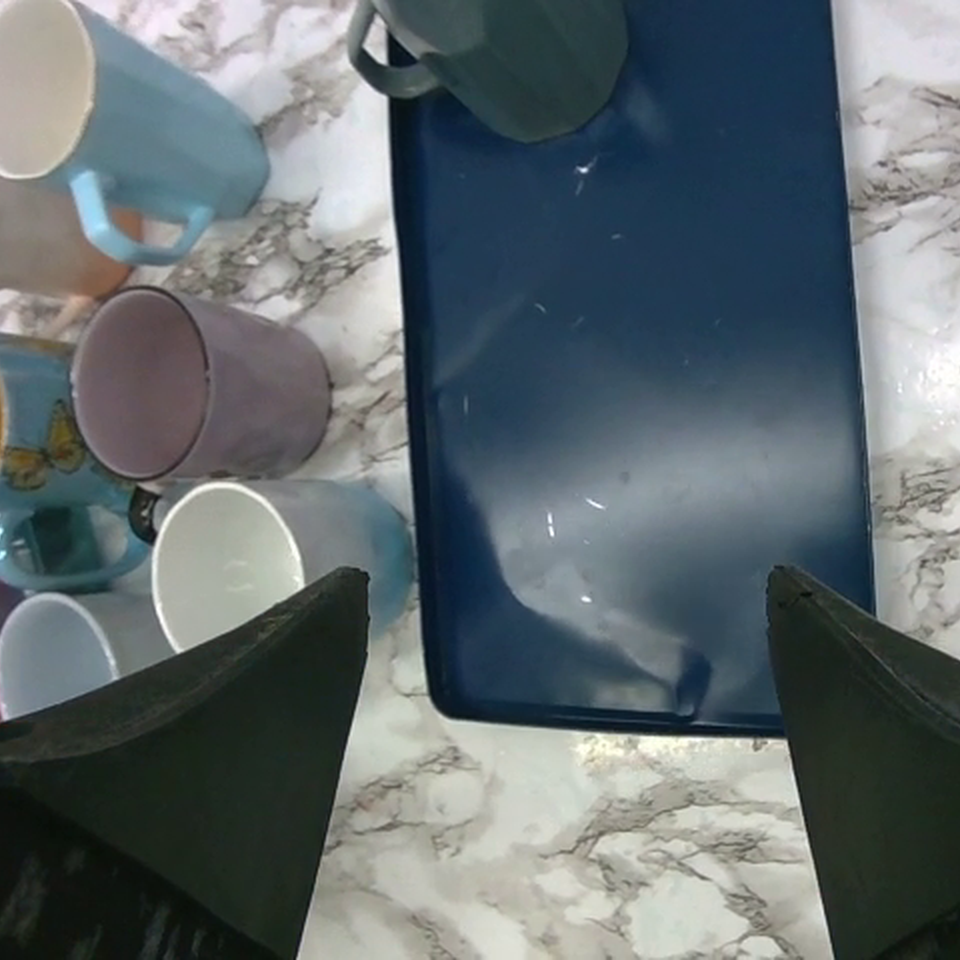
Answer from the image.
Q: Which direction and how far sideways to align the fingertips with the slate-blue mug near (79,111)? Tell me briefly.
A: Best guess: 213 millimeters to the left.
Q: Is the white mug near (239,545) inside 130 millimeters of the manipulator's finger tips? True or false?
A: False
